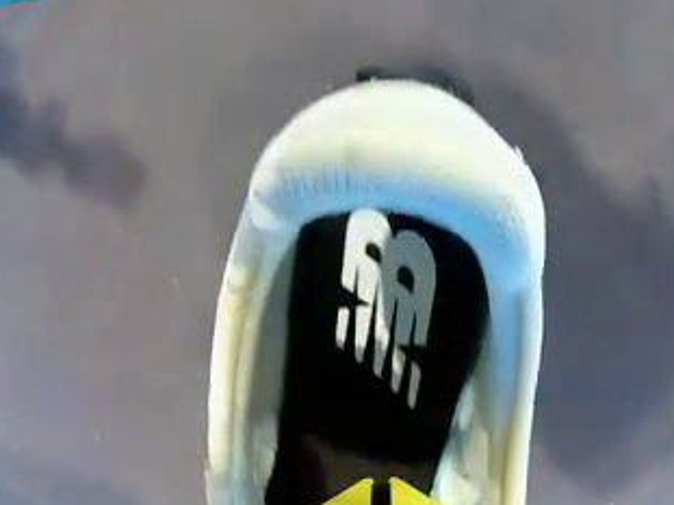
Prompt: How far is pixel column 627, row 354 from where the picture was taken? Use inches.
Response: 6.7 inches

Prompt: How far is pixel column 319, row 302 from where the picture was taken? Use inches.
Response: 5.5 inches

Prompt: How far is pixel column 42, row 454 from where the picture was taken? Use inches.
Response: 7.7 inches

Prompt: How far is pixel column 66, row 501 from where the picture was taken? Use inches.
Response: 7.8 inches

Prompt: How far is pixel column 61, row 211 from where the picture was taken? Use inches.
Response: 7.1 inches

Prompt: How far is pixel column 558, row 174 from where the picture was taken? Use inches.
Response: 6.5 inches

